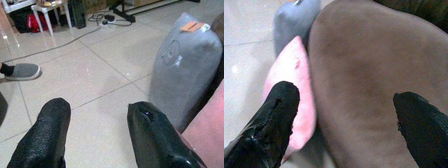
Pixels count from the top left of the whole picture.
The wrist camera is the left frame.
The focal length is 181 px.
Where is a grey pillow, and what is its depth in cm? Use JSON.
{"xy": [187, 67], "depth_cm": 49.3}
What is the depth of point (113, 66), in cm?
113.8
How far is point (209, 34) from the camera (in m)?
0.458
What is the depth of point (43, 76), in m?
1.192
